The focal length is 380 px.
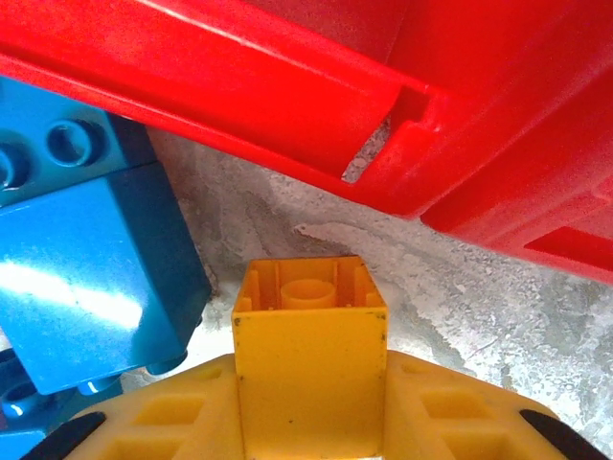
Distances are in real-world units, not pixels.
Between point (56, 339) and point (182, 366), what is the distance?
44mm

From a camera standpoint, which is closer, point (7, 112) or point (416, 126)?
point (416, 126)

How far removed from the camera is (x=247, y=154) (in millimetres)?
65

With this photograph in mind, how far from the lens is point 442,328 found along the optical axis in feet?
0.372

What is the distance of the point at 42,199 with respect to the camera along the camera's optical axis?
0.067m

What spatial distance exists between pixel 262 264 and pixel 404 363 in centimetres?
4.3

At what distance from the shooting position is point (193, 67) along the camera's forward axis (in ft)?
0.173

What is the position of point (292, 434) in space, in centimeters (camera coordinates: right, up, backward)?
(-0.3, -4.4, -7.9)

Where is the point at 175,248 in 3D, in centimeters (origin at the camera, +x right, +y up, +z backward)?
(-3.1, -0.4, -8.8)

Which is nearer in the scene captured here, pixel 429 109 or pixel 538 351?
pixel 429 109

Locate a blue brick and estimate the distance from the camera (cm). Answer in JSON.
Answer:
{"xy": [91, 277], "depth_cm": 7.1}

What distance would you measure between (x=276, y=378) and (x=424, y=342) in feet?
0.186

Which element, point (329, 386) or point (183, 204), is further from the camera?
point (183, 204)

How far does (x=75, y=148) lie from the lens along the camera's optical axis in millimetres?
75

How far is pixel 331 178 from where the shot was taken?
0.215ft

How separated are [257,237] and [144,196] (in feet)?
0.108

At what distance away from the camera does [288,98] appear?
5.4 cm

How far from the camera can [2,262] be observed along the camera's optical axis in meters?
0.069

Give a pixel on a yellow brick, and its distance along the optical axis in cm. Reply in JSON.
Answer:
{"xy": [309, 332], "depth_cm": 7.5}
